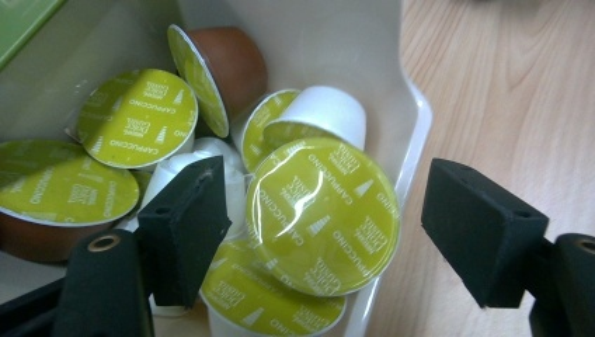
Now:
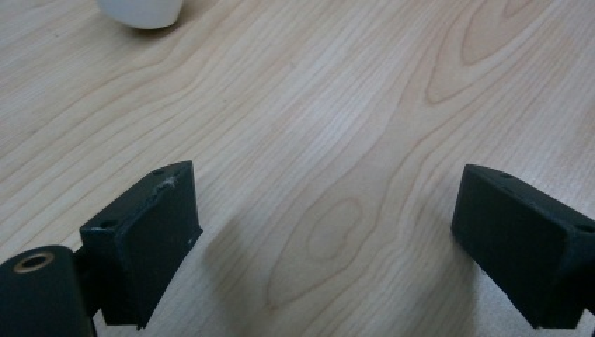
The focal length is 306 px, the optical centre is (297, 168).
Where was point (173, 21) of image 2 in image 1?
out of view
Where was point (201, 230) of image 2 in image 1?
on the gripper
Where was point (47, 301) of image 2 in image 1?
on the gripper
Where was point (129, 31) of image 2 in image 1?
out of view
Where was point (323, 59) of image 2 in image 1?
out of view
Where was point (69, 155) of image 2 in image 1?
out of view
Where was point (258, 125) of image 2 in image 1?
out of view
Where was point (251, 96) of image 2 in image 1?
out of view
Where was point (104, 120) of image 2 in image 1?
out of view
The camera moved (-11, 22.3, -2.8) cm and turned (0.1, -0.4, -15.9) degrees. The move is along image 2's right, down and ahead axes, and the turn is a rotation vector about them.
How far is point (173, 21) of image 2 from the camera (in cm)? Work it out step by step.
Same point in image 1: out of view, so can't triangulate
Depth by eye ≈ 15.9 cm
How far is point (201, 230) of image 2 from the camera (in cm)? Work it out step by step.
Same point in image 1: it moves with the camera, so can't triangulate
Depth by eye ≈ 10.9 cm
